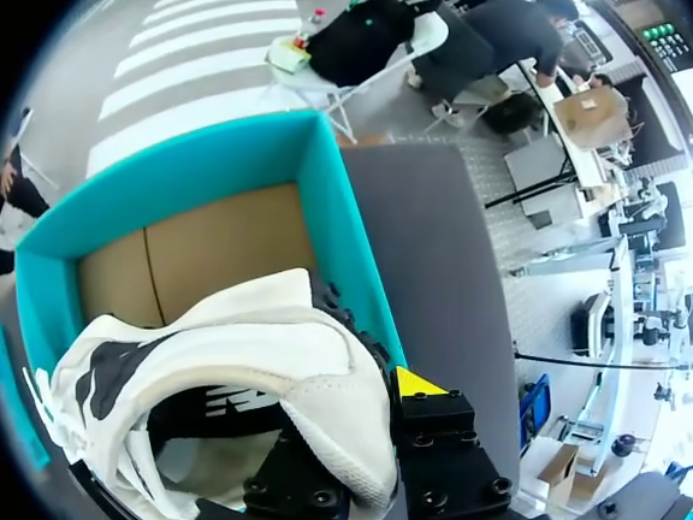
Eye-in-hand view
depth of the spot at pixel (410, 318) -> The depth is 345 mm.
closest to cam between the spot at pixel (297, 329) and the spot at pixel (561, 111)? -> Looks like the spot at pixel (297, 329).
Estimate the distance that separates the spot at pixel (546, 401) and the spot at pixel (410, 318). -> Close to 1954 mm.
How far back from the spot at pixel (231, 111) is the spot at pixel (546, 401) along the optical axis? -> The spot at pixel (546, 401) is 205 mm farther back.
